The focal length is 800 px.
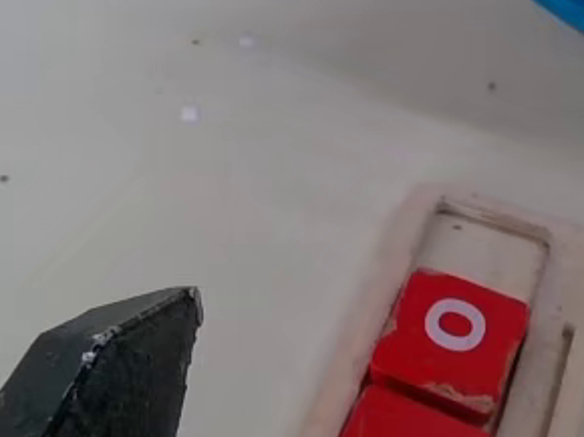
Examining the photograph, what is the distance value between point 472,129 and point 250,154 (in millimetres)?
63

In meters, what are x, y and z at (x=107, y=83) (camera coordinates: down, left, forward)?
(-0.039, 0.052, 0.239)

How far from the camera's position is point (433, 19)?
10.02 inches

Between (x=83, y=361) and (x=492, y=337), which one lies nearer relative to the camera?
(x=83, y=361)

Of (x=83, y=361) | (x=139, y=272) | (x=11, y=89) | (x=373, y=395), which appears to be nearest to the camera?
(x=83, y=361)

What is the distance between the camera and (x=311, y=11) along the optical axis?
0.257 meters

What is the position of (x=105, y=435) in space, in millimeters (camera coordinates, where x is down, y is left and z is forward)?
(20, 17, 75)

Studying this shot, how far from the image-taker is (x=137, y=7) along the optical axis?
0.259 metres

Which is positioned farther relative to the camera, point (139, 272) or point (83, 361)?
point (139, 272)

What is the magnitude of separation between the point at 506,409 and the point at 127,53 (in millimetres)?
152

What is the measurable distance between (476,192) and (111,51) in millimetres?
116

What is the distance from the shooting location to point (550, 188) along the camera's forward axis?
0.698 feet

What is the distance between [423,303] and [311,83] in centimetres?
8.3

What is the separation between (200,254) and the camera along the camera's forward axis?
0.202 metres

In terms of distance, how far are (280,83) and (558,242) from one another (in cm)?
9.4

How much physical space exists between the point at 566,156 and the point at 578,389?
7.4cm

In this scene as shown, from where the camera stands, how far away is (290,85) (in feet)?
0.780

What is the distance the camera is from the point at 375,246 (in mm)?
202

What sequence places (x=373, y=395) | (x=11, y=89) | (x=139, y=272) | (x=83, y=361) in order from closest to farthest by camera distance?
(x=83, y=361), (x=373, y=395), (x=139, y=272), (x=11, y=89)

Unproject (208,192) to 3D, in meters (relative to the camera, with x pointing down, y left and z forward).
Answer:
(-0.007, 0.021, 0.214)

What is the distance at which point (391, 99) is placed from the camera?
0.234 metres

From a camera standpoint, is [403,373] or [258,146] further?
[258,146]

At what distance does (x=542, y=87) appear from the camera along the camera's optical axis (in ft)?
0.775
